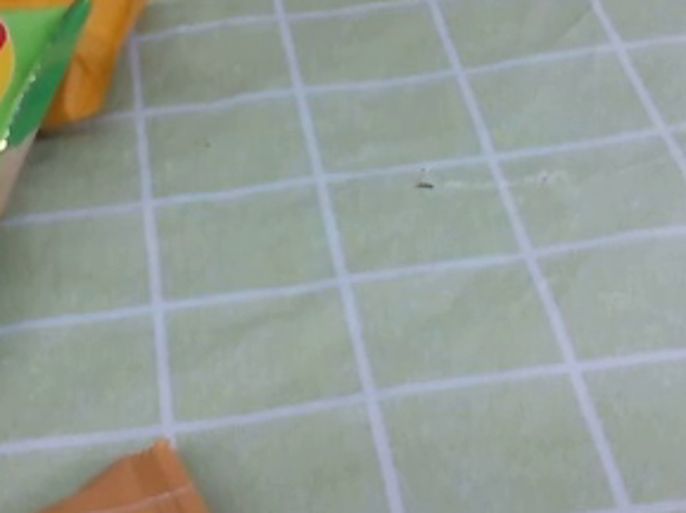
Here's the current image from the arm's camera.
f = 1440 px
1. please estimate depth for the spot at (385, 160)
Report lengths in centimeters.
~40.8 centimeters
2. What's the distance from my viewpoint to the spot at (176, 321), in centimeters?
~36.5 centimeters
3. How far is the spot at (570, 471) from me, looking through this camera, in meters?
~0.329 meters
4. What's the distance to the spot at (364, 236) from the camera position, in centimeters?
~38.6 centimeters
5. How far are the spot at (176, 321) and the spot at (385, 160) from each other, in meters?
~0.082 meters
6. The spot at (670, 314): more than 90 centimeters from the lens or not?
No
